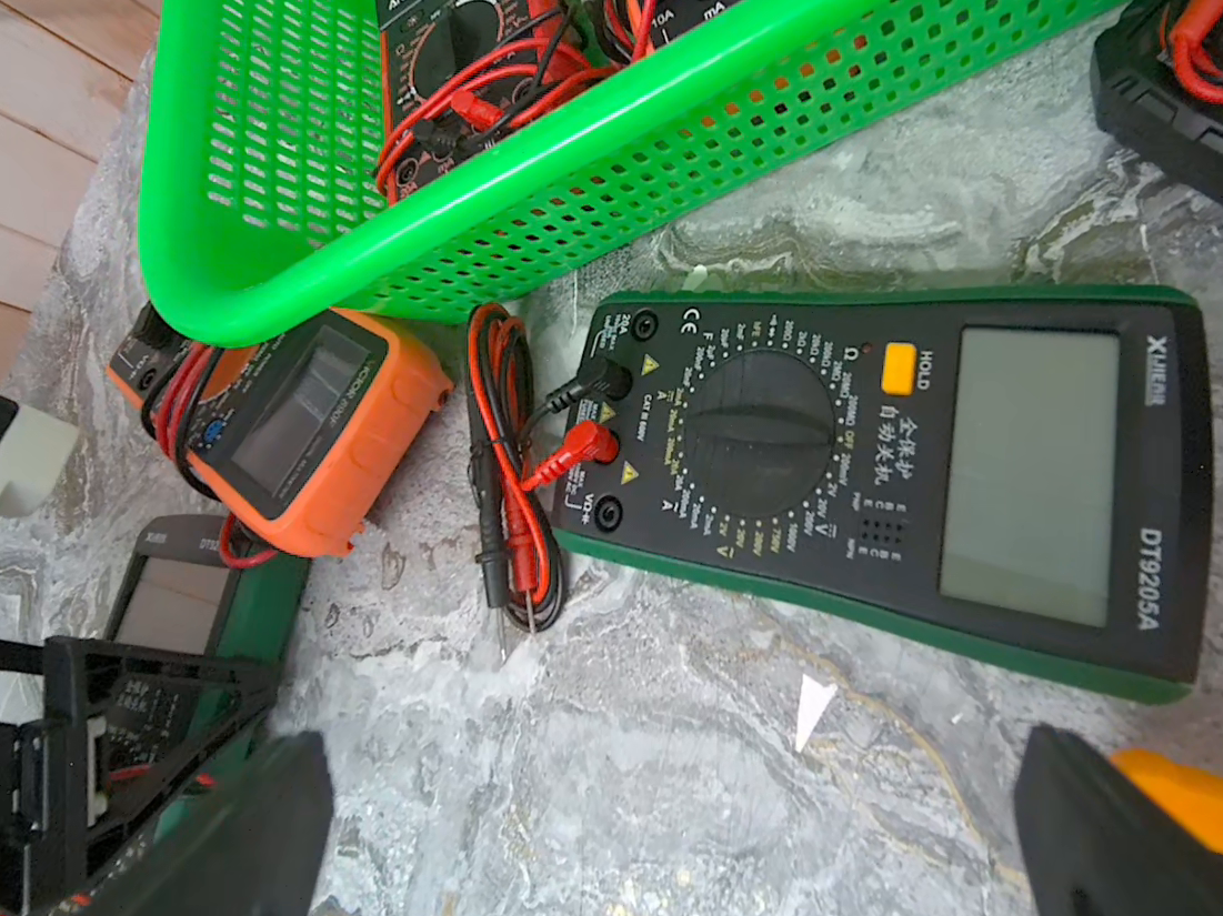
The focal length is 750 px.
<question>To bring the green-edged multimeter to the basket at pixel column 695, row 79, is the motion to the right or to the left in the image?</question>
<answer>left</answer>
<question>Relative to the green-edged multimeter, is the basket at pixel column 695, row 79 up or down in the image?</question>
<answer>up</answer>
